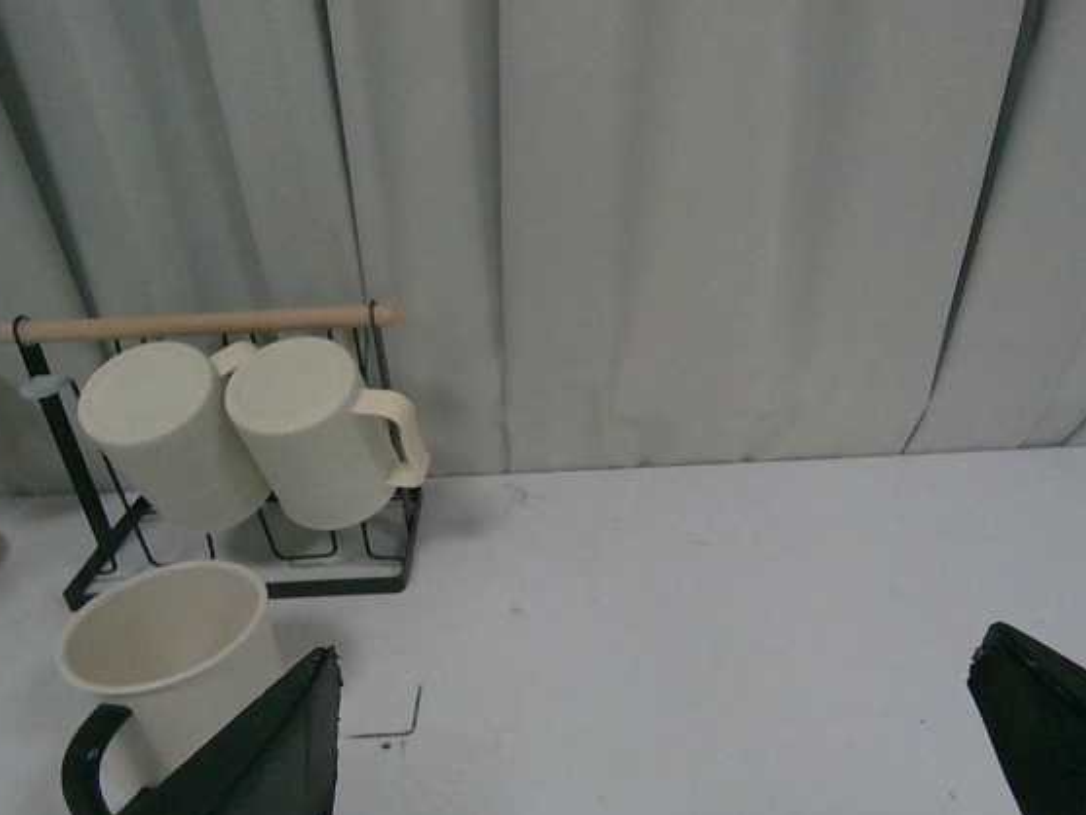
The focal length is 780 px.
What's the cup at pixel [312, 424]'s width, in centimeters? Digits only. 8.4
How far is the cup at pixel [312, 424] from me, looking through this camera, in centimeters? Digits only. 42.1
